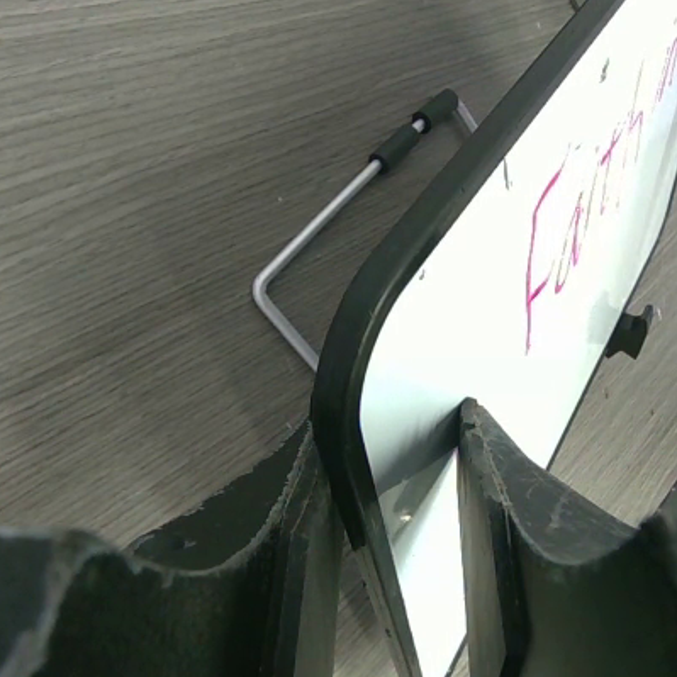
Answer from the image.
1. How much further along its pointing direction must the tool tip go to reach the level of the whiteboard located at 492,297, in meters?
0.013 meters
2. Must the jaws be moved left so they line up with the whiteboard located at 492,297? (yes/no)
No
